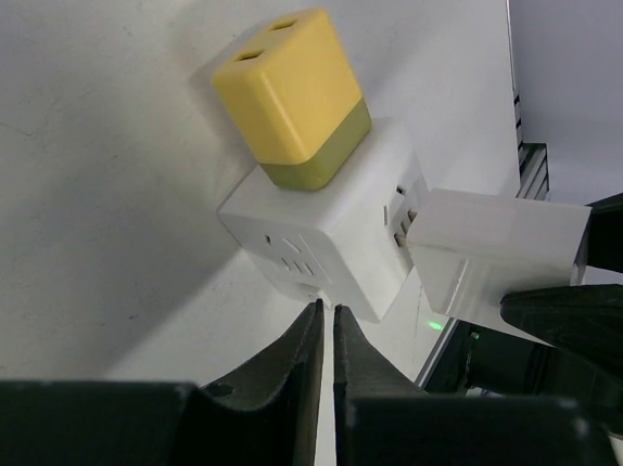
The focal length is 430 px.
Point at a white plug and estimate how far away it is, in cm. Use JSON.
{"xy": [323, 244], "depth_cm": 14.2}
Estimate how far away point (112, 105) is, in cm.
13.3
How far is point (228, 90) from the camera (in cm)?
12.6
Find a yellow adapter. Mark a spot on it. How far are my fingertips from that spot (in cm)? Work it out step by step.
Where the fingertips would meet: pixel (328, 313), depth: about 14.9 cm
Yellow adapter: pixel (288, 89), depth: about 12.4 cm
Forward = object depth - fingertip depth = 12.4 - 14.9 = -2.5 cm
Right of the fingertips: about -1.1 cm
Down from the fingertips: about -6.9 cm
Distance = sqrt(forward^2 + right^2 + down^2) = sqrt((-2.5)^2 + (-1.1)^2 + (-6.9)^2) = 7.4 cm
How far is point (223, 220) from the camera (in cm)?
17.2
